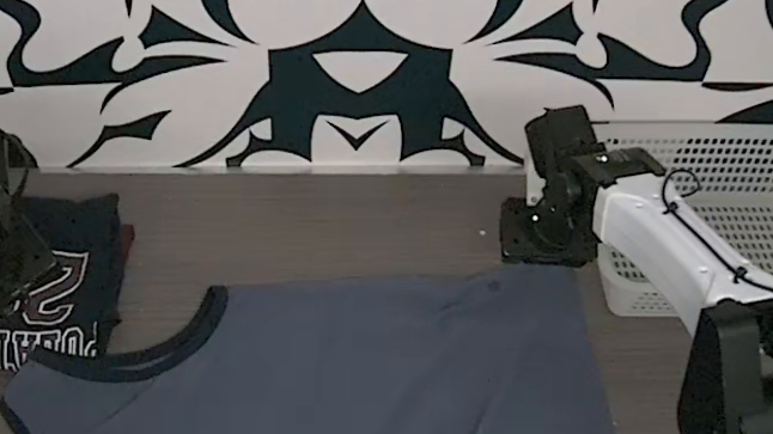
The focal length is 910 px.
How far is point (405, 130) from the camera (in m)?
1.24
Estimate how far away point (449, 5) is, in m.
1.09
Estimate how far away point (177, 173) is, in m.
1.26
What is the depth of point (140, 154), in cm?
125.4
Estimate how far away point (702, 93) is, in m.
1.19
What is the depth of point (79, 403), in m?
0.99
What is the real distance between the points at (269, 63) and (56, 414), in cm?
50.2
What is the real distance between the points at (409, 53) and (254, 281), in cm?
35.0
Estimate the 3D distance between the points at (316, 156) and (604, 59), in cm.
40.0
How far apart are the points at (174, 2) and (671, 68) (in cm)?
63.0
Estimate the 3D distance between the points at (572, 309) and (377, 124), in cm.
35.7
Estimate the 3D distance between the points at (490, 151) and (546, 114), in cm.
38.0
